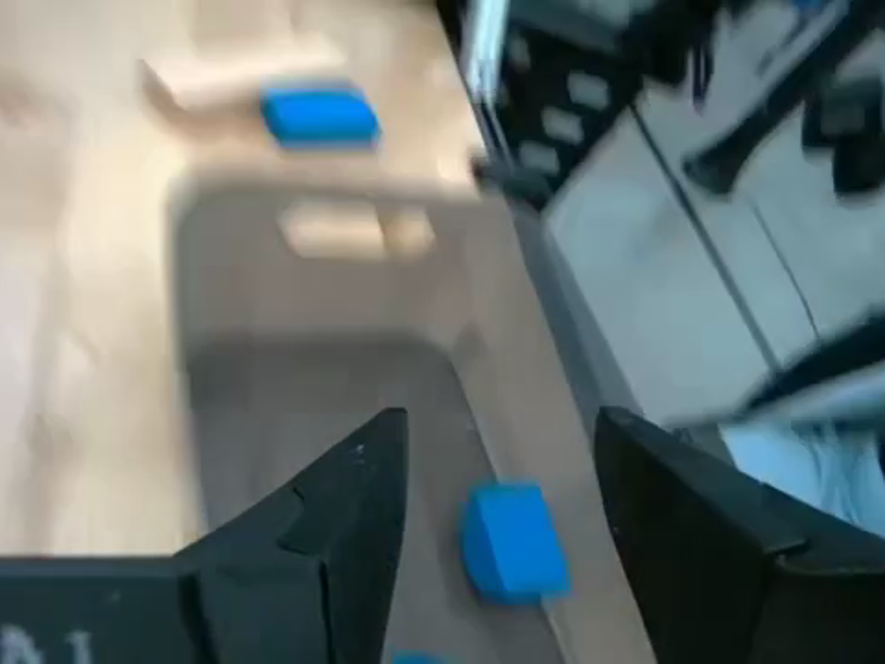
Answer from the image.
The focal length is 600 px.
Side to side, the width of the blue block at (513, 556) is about 3.5 cm.
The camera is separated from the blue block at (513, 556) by 20.9 cm.
